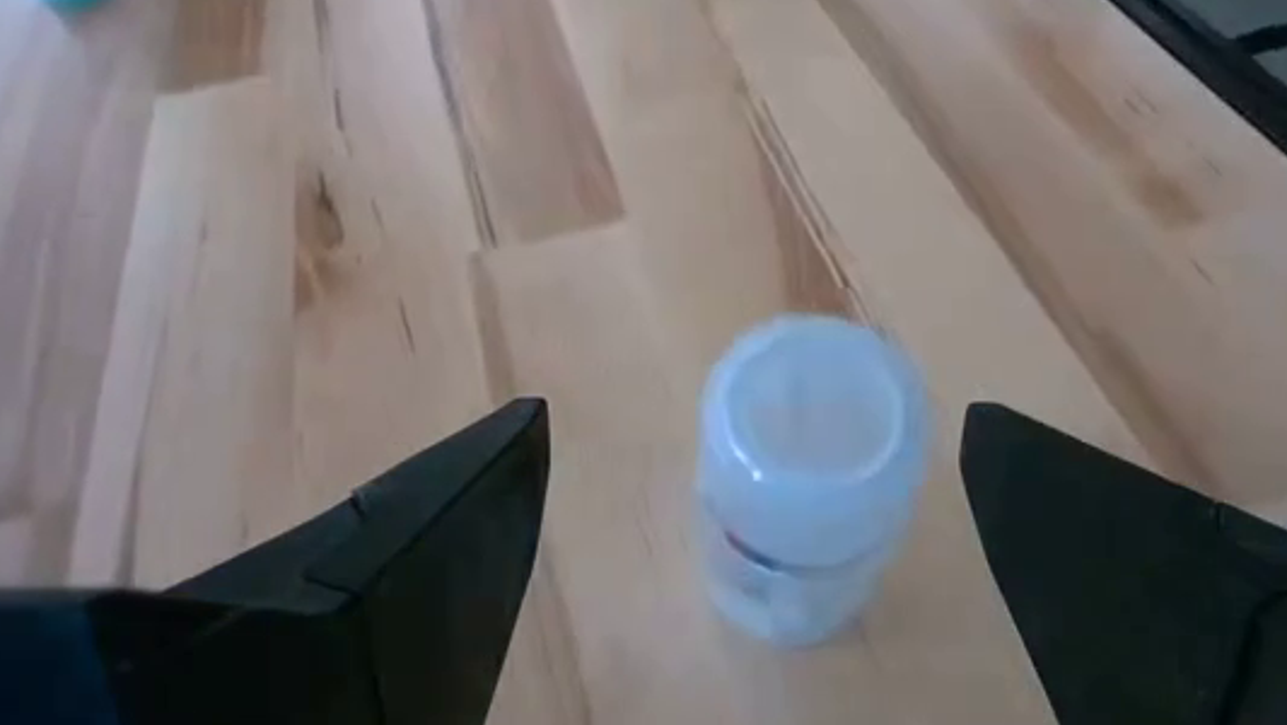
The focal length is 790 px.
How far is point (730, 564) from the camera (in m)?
0.13
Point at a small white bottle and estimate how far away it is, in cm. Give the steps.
Pixel: (817, 421)
Edge pixels: (698, 473), (915, 488)
Apparent span = sqrt((915 - 698)^2 + (488 - 473)^2) = 218 px
Real span ≈ 3.0 cm
Depth = focal length * real span / apparent span = 790 * 3.0 / 218 = 10.9 cm
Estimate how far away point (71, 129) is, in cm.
24.4
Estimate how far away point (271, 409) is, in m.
0.18
